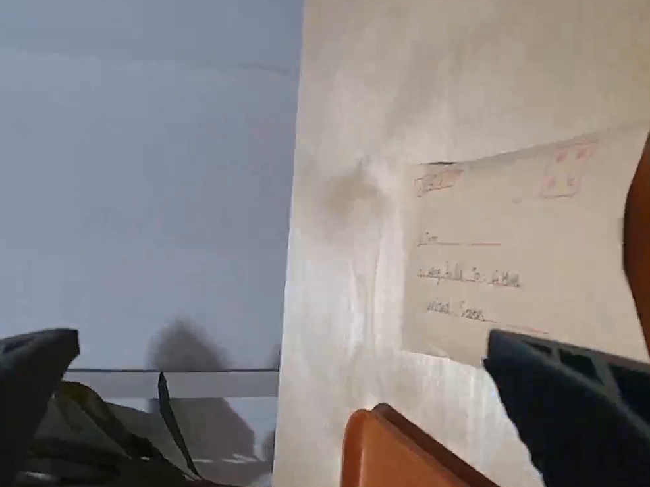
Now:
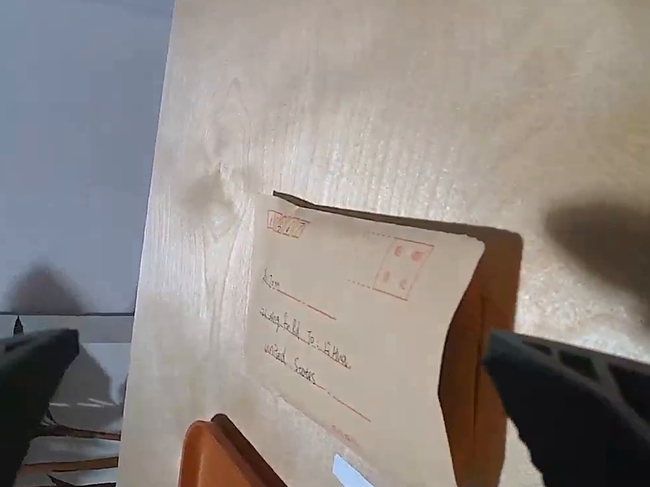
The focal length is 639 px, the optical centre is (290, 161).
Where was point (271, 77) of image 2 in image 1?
[407, 58]
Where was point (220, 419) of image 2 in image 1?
[381, 408]
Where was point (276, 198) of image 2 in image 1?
[423, 166]
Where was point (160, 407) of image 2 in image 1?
[314, 417]
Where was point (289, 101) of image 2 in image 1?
[427, 73]
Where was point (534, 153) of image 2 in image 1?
out of view
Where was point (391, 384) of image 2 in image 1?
[568, 283]
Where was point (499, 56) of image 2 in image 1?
out of view
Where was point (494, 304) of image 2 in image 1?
out of view
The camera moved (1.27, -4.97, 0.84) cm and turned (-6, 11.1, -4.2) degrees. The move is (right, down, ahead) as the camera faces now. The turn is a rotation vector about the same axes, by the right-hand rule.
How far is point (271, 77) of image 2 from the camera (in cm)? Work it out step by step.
In image 1: (407, 58)
Lens distortion: small
Without the rotation = (407, 58) rotated by (6, -11.1, 4.2) degrees = (293, -5)
Shift in y = -5 - 77 = -82 px
Pixels from centre = -5 - 161 = -166 px
Depth = (focal length * move down - pixels from centre * move ahead) / shift = (639 * (-4.97) - (-166) * 0.84) / (-82) = (-3175.83 - (-139.44)) / (-82) = -3036.39 / (-82) = 37.0 cm
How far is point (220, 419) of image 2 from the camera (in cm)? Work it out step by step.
In image 1: (381, 408)
Lens distortion: small
Without the rotation = (381, 408) rotated by (6, -11.1, 4.2) degrees = (240, 334)
Shift in y = 334 - 419 = -85 px
Pixels from centre = 334 - 161 = 173 px
Depth = (focal length * move down - pixels from centre * move ahead) / shift = (639 * (-4.97) - 173 * 0.84) / (-85) = (-3175.83 - 145.32) / (-85) = -3321.15 / (-85) = 39.1 cm
